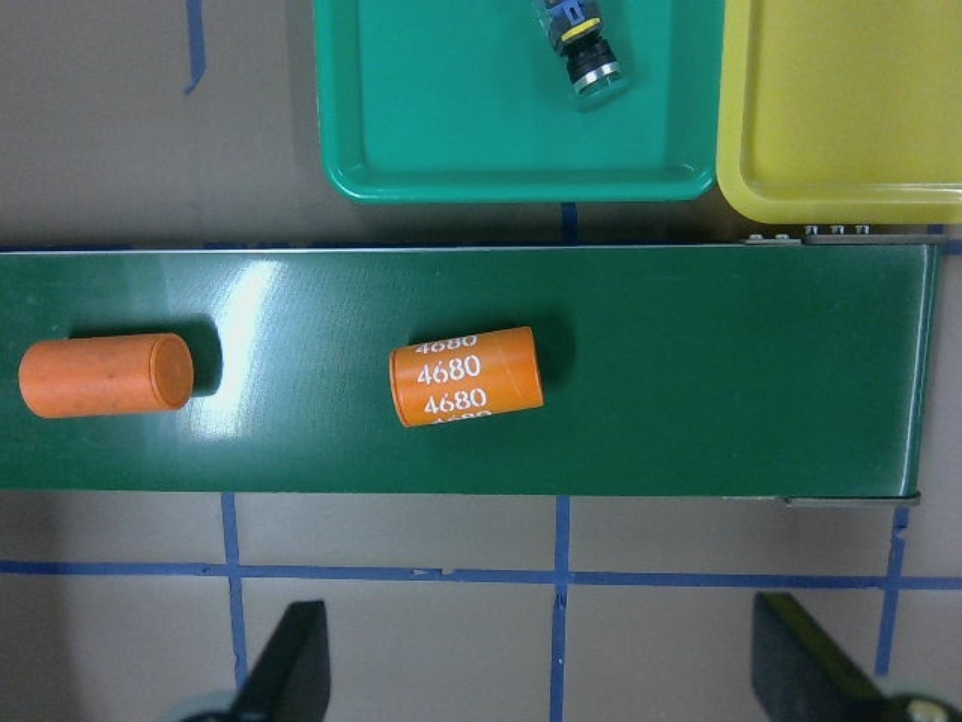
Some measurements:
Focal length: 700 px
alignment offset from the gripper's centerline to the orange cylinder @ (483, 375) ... left 1.3 centimeters, up 2.5 centimeters
